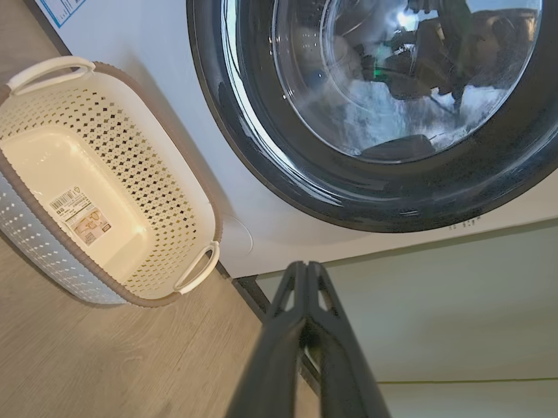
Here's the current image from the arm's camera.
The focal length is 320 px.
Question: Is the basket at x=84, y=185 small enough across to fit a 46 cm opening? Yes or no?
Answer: yes

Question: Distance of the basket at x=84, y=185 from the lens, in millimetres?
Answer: 481 mm

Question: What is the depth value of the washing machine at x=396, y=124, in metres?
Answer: 0.426 m

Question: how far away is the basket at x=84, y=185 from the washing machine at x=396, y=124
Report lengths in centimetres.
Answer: 47.0 cm

